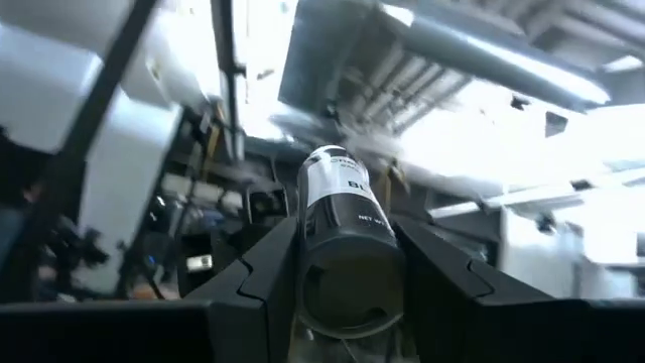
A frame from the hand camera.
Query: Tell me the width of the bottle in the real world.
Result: approx. 25 mm
